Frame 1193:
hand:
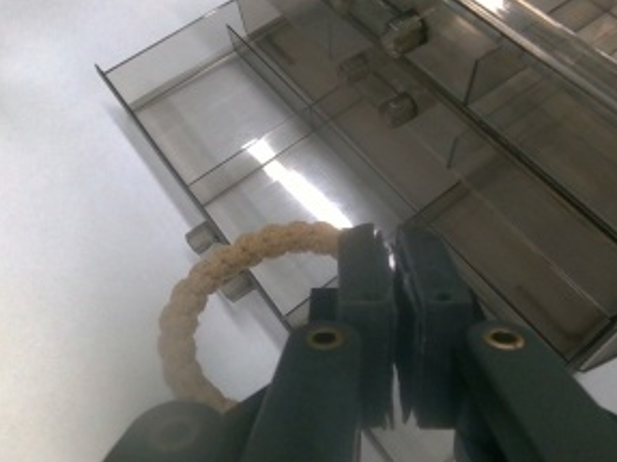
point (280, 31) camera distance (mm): 257
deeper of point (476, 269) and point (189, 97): point (189, 97)
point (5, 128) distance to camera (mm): 251
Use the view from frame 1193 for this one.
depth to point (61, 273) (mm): 208
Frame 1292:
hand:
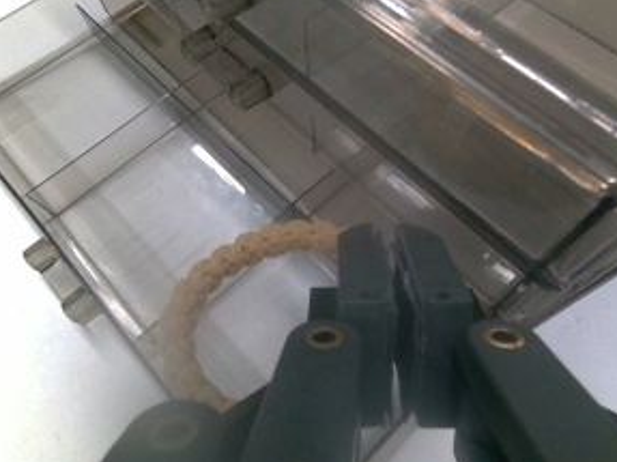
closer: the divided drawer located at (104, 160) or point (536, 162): point (536, 162)
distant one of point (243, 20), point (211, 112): point (211, 112)
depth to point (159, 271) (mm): 177
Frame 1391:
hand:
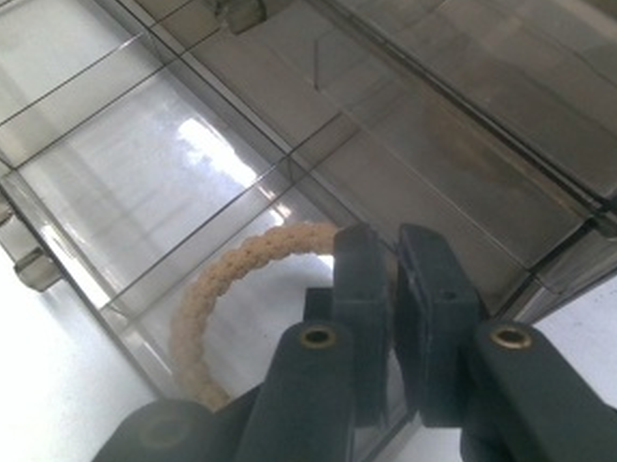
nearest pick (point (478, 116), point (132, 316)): point (478, 116)
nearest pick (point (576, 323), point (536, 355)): point (536, 355)
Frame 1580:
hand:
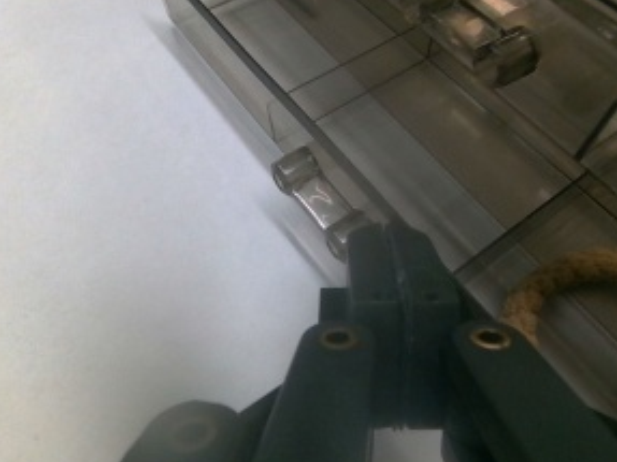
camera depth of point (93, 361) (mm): 125
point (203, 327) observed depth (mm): 127
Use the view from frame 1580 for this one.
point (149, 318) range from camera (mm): 130
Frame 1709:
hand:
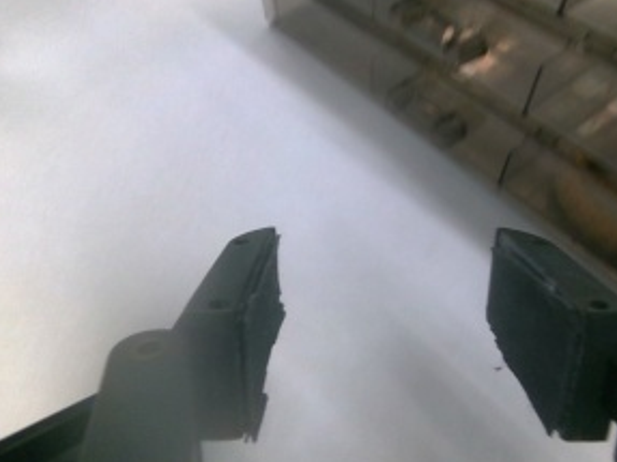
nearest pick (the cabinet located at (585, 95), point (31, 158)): cabinet located at (585, 95)
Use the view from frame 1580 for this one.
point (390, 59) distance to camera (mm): 167
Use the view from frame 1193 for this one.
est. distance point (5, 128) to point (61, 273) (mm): 97
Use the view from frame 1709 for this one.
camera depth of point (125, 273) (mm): 169
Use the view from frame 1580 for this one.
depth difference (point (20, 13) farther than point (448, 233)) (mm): 63
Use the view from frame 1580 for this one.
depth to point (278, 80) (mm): 170
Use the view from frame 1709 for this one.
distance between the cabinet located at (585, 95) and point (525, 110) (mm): 21
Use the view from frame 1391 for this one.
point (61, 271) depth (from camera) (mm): 130
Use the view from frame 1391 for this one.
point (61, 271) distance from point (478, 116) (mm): 112
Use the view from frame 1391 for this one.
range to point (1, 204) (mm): 139
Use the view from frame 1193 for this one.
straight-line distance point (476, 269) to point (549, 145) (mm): 77
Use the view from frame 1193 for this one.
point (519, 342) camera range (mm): 66
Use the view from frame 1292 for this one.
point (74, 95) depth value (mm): 217
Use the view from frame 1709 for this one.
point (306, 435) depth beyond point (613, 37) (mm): 27
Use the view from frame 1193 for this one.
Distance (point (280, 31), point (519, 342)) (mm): 233
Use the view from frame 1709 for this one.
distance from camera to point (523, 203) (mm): 159
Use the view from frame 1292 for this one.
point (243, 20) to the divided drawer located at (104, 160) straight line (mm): 104
